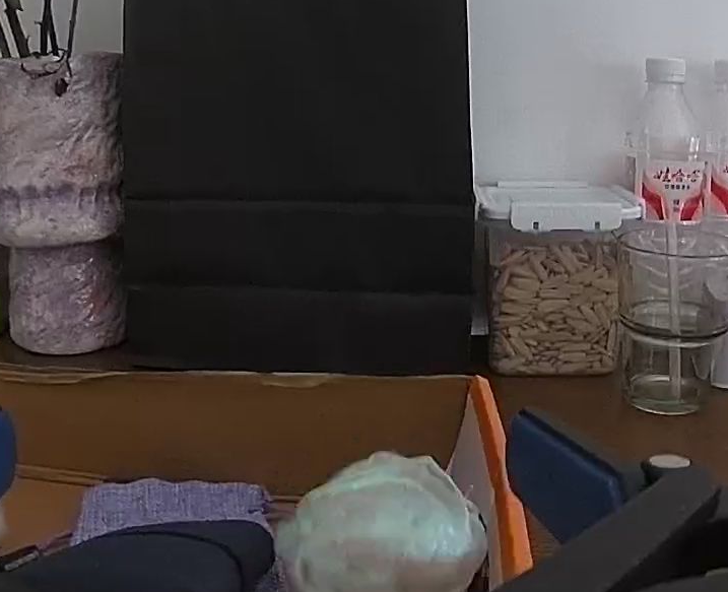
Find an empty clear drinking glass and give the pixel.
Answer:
(676, 319)

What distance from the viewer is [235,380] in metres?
0.360

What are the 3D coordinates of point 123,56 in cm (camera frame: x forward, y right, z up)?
(51.2, -17.4, 17.4)

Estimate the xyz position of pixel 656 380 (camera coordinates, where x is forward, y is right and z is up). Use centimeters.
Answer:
(47.6, 19.5, -5.8)

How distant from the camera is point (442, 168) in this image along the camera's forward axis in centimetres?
49.4

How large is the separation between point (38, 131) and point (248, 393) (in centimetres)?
29.8

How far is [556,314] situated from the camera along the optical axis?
1.714 ft

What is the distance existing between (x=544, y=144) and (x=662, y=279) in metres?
0.164

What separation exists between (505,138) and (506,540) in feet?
1.396

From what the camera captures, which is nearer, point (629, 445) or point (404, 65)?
point (629, 445)

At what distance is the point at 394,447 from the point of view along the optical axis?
36.6cm

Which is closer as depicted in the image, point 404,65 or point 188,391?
point 188,391

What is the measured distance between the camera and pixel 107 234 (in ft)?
1.842

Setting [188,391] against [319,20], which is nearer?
[188,391]

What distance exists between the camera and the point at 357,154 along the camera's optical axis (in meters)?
0.506

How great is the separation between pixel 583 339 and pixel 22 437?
37.4 centimetres

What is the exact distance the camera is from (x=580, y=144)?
58.9cm

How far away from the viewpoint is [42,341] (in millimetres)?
582
